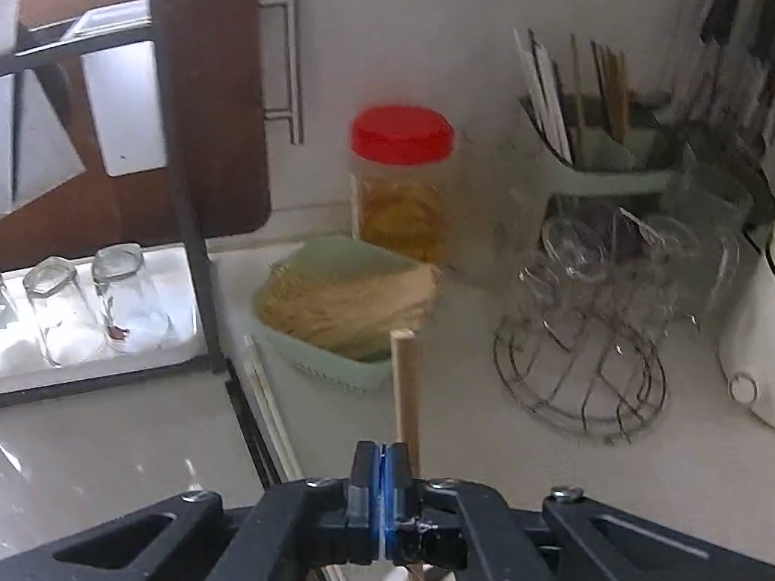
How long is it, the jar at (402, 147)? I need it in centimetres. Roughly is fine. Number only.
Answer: 14
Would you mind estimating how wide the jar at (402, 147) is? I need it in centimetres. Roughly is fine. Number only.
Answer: 9
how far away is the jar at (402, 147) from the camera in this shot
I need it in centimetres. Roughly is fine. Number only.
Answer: 47
